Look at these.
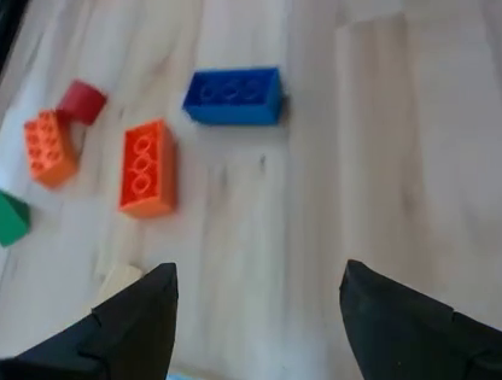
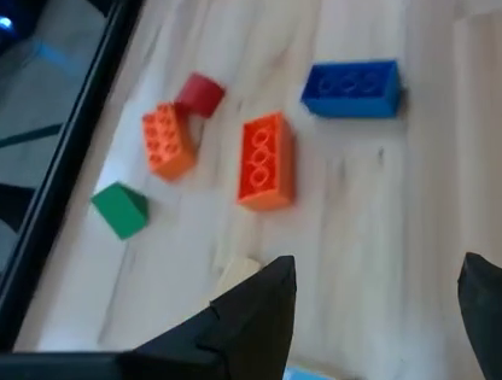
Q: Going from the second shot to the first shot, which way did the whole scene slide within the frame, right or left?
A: Left
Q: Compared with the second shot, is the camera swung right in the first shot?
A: Yes
